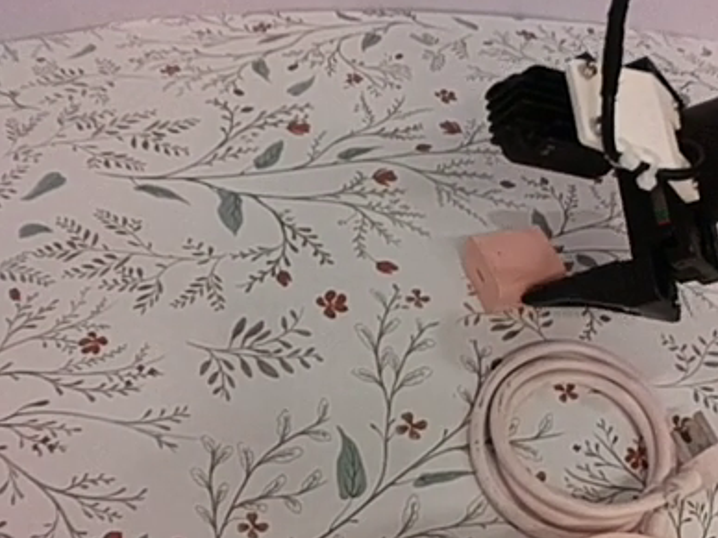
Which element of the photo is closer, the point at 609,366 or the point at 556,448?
the point at 556,448

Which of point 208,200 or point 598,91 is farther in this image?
point 208,200

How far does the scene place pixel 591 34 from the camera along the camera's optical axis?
561 millimetres

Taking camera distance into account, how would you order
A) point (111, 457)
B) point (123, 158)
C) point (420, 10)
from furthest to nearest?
point (420, 10) > point (123, 158) > point (111, 457)

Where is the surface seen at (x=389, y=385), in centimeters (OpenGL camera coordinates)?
(1.5, -5.6, -30.2)

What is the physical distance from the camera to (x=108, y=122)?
42.0cm

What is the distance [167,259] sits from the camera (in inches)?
13.55

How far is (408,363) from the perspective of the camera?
311 mm

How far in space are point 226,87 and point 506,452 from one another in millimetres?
328

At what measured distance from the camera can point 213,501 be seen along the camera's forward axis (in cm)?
25.9

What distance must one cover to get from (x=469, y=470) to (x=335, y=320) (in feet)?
0.337

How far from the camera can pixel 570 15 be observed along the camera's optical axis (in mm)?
570

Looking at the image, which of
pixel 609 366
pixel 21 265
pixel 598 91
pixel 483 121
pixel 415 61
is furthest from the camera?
pixel 415 61

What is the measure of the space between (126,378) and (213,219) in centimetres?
11.2

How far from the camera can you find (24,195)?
0.372 metres

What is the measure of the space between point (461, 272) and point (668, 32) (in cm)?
44.6

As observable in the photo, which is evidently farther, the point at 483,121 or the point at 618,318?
the point at 483,121

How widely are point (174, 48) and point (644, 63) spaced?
36.9 cm

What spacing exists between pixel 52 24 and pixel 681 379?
1.858 ft

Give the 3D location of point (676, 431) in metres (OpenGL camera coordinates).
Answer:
(0.158, -0.081, -0.281)

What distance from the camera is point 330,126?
0.427 meters

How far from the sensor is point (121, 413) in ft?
0.928

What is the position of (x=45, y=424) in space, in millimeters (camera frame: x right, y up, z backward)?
(-154, -72, -275)
